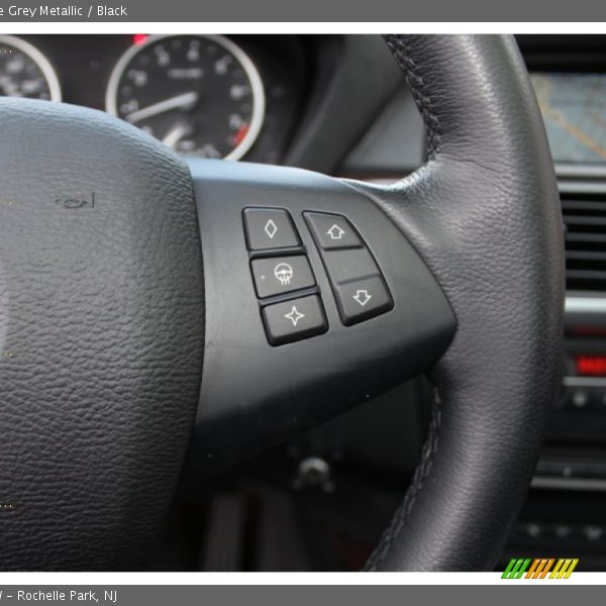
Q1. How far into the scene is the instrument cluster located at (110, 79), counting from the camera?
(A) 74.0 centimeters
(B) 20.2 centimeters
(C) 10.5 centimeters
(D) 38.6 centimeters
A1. A

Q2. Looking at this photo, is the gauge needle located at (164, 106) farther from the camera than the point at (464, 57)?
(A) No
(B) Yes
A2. B

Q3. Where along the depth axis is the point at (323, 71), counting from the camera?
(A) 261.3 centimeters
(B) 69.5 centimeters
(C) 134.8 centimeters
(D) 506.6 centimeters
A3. B

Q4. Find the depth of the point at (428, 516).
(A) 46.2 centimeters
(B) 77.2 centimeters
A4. A

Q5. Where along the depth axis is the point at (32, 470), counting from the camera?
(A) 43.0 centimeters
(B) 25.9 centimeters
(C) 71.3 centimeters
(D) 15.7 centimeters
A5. A

